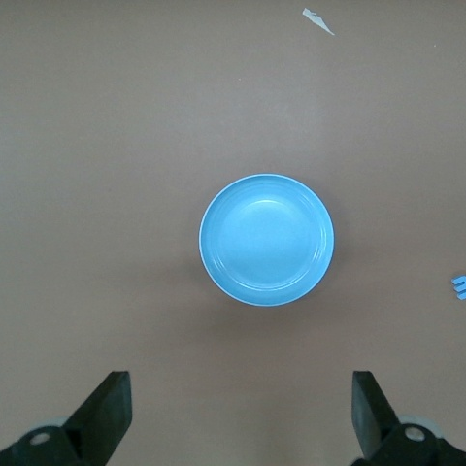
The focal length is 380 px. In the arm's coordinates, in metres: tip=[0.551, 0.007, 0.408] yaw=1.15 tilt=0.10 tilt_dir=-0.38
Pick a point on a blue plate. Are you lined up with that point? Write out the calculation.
Blue plate: at (266, 238)
Spot straight below the gripper: (258, 228)
Offset right in the picture ≈ 0.011 m
Offset up in the picture ≈ -0.015 m
Picture right, in the arm's axes = (cos(yaw), sin(yaw)) = (cos(1.15), sin(1.15)) = (0.408, 0.913)
Picture up, in the arm's axes = (-sin(yaw), cos(yaw)) = (-0.913, 0.408)
Move = offset right × picture right + offset up × picture up = 0.011 × (0.408, 0.913) + (-0.015) × (-0.913, 0.408) = (0.018, 0.004) m
Goal = tip + move = (0.551, 0.007) + (0.018, 0.004) = (0.569, 0.011) m
Length of the move = √(0.018² + 0.004²) = 0.018 m
Lined up (within 0.02 m)? 0.018 < 0.02, so yes
